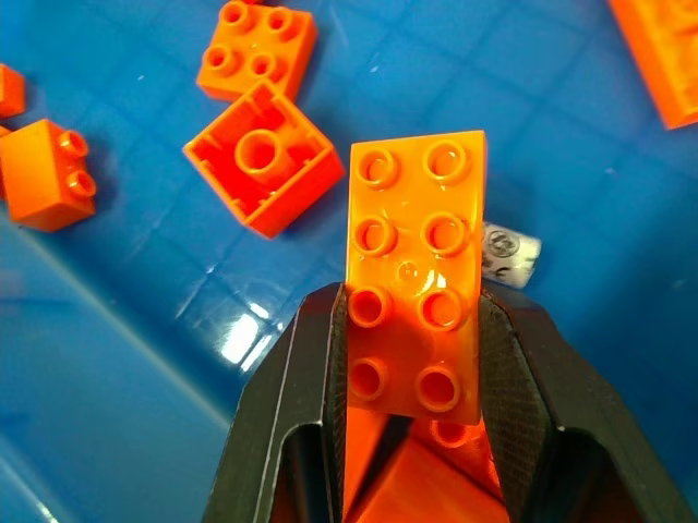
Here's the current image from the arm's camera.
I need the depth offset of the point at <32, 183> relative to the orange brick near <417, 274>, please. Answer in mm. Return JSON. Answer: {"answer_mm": 46}
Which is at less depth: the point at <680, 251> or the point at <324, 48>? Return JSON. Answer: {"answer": "point at <680, 251>"}
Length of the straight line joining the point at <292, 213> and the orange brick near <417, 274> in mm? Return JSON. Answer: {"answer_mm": 52}
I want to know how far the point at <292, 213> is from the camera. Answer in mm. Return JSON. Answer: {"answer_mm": 130}
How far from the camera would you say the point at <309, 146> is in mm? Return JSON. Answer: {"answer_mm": 125}
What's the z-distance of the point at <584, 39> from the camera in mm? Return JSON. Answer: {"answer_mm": 127}
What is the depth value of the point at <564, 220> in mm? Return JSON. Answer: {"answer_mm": 119}
